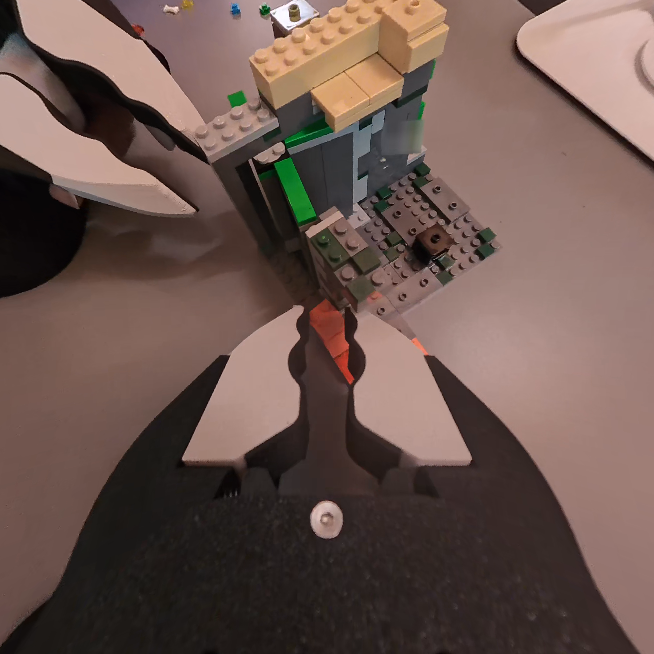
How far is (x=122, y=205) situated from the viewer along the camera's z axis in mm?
132

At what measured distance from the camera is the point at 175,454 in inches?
2.52

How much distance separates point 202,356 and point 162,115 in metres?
0.125

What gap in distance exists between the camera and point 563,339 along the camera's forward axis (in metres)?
0.160

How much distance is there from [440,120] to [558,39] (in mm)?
119

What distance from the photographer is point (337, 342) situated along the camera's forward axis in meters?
0.158

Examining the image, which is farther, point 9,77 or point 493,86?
point 493,86

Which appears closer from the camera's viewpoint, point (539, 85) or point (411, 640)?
point (411, 640)

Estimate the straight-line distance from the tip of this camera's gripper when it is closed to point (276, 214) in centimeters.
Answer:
5.7

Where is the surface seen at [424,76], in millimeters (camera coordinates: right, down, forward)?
(40, -103, 113)

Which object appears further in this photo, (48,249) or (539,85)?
(539,85)

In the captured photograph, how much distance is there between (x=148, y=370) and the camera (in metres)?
0.174

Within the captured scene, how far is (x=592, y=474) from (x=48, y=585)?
0.292 m

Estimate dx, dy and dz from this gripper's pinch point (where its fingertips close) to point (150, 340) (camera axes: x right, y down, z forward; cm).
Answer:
(-11.6, 1.8, 3.6)

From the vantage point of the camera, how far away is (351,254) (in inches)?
4.04

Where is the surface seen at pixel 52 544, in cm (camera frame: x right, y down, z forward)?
(-15.1, 12.0, 15.1)

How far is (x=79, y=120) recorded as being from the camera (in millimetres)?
154

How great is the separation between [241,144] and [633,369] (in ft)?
0.757

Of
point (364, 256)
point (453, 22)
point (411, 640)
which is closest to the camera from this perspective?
point (411, 640)

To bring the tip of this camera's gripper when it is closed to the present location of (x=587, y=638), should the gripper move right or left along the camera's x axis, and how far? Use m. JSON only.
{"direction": "right", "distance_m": 0.036}

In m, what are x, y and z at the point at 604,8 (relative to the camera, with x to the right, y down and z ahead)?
(0.223, -0.257, 0.221)

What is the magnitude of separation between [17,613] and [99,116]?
27.6cm

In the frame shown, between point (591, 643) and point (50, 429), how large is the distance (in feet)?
0.803

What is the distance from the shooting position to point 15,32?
0.397 ft

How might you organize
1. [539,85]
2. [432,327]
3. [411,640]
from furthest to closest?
[539,85] → [432,327] → [411,640]

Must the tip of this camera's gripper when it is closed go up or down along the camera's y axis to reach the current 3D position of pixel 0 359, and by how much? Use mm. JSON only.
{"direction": "down", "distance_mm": 31}

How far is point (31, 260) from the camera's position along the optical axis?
188 mm
